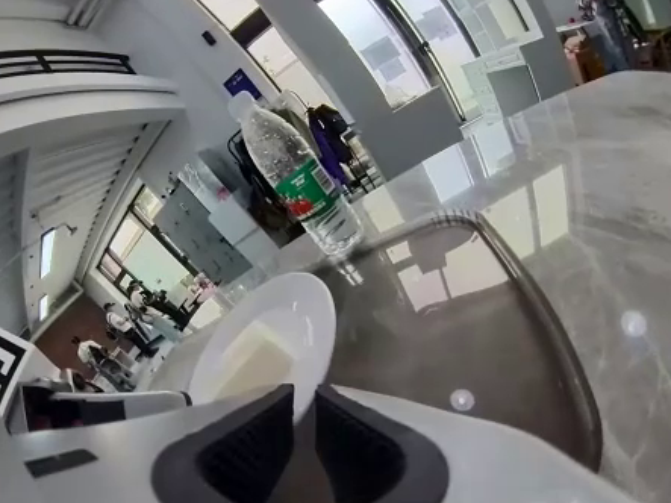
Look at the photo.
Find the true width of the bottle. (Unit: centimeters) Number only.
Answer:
6.0
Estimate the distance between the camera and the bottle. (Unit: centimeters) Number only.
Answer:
23.4
